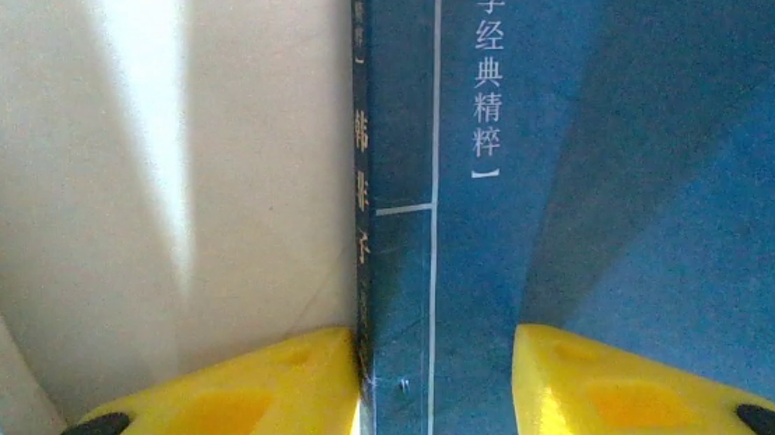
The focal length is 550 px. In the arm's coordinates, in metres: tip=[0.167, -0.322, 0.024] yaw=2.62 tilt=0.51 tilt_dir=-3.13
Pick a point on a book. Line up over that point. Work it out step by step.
Book: pixel (607, 6)
Where the gripper would land: (430, 350)
Offset right in the picture ≈ 0.025 m
Offset up in the picture ≈ 0.057 m
Picture right, in the arm's axes = (cos(yaw), sin(yaw)) = (cos(2.62), sin(2.62)) = (-0.867, 0.498)
Picture up, in the arm's axes = (-sin(yaw), cos(yaw)) = (-0.498, -0.867)
Move = offset right · picture right + offset up · picture up = 0.025 · (-0.867, 0.498) + 0.057 · (-0.498, -0.867) = (-0.050, -0.037) m
New position = tip + move = (0.167, -0.322) + (-0.050, -0.037) = (0.117, -0.359) m
Distance to move = √((-0.050)² + (-0.037)²) = 0.062 m
Lined up before the move (within 0.02 m)? 0.062 ≥ 0.02, so no
